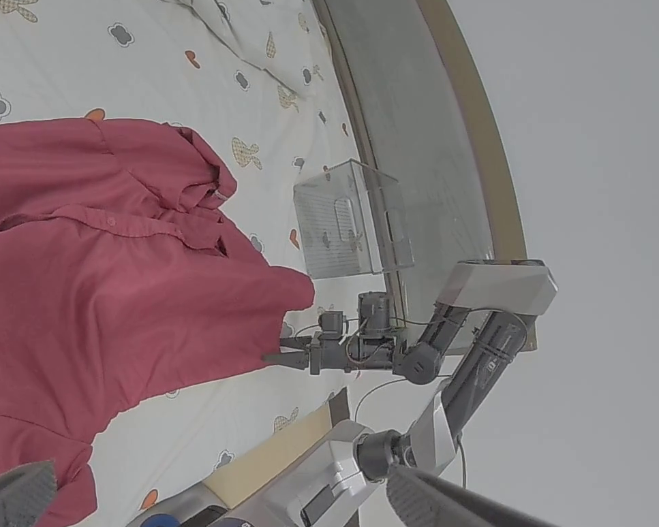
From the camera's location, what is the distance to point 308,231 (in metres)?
0.754

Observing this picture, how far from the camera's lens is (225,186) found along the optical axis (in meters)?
0.470

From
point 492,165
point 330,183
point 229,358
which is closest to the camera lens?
point 229,358

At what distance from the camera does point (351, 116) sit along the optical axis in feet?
4.042

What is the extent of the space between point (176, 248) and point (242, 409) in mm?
290

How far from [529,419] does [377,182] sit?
90.3 centimetres

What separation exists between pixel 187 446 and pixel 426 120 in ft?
3.634

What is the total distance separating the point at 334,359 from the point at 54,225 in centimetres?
44.7

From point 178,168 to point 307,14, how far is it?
1009 millimetres

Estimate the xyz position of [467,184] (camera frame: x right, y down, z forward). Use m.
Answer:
(0.419, -0.233, 1.074)

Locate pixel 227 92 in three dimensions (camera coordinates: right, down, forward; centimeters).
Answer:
(-18.1, -34.1, 64.3)

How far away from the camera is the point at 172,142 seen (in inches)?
16.20

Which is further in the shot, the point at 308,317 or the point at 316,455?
the point at 308,317

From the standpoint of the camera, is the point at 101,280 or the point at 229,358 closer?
the point at 101,280

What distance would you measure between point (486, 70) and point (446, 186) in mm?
430

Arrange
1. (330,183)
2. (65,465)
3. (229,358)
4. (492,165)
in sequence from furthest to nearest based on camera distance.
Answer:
(492,165), (330,183), (229,358), (65,465)

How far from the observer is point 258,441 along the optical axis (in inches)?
21.56

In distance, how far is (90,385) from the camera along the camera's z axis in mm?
290

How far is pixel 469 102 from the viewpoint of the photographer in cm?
106.1

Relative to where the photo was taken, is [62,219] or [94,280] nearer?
[62,219]

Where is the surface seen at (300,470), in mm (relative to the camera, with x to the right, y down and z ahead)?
(-30, 322, 503)

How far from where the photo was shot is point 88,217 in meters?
0.317

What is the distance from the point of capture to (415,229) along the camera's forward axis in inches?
45.79
